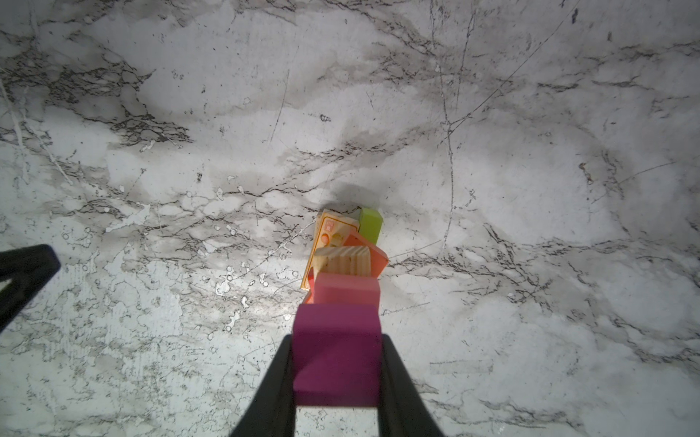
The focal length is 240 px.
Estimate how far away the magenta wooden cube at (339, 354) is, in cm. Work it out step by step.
Actual size ≈ 3.0 cm
Endpoints: (292, 354), (380, 355)
Size in pixels = √((380 − 292)² + (355 − 354)²) = 88 px
Depth = focal length × actual size / size in pixels = 240 × 3.0 / 88 = 8.2 cm
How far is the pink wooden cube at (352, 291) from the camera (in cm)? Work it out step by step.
Actual size ≈ 3.0 cm
Endpoints: (314, 286), (379, 295)
Size in pixels = √((379 − 314)² + (295 − 286)²) = 66 px
Depth = focal length × actual size / size in pixels = 240 × 3.0 / 66 = 10.9 cm
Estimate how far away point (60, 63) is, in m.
0.198
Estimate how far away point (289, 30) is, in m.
0.189
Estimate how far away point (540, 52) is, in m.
0.185
